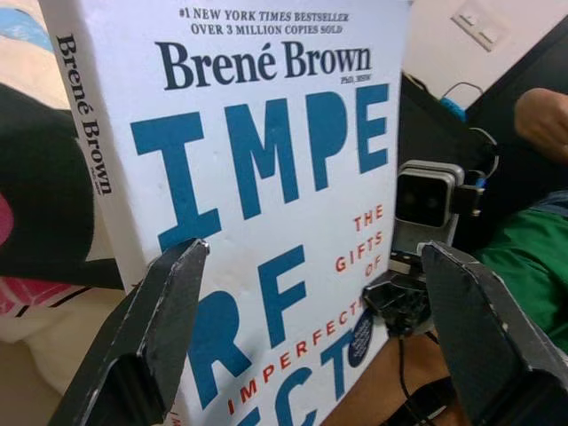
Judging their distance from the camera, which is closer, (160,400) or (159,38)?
(160,400)

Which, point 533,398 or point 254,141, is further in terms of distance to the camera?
point 254,141

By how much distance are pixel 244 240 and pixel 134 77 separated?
6.8cm

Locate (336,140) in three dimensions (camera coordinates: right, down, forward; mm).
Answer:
(23, -33, 169)

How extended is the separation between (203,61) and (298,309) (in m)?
0.119

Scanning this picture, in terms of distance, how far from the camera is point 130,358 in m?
0.065

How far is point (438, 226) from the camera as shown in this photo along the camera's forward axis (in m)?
0.272

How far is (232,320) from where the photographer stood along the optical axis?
142 millimetres

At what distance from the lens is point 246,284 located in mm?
145

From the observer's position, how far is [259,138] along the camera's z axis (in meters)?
0.136

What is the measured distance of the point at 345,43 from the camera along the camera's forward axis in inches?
6.21

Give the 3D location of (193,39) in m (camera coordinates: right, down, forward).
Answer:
(-0.028, -0.051, 0.107)

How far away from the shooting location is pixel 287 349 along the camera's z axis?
17.7cm

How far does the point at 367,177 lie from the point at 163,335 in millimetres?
146

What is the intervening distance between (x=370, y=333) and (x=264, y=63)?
185 mm

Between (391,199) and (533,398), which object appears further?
(391,199)

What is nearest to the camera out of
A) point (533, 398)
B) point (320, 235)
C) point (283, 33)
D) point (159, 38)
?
point (533, 398)

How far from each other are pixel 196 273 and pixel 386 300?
16.7 centimetres

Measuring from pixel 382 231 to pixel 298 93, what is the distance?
4.37 inches

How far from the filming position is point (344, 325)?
21.4cm

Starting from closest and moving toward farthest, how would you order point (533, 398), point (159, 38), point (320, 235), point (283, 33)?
point (533, 398)
point (159, 38)
point (283, 33)
point (320, 235)

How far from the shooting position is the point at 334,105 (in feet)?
0.533

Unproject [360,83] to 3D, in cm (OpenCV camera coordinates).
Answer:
(3.5, -6.1, 17.2)
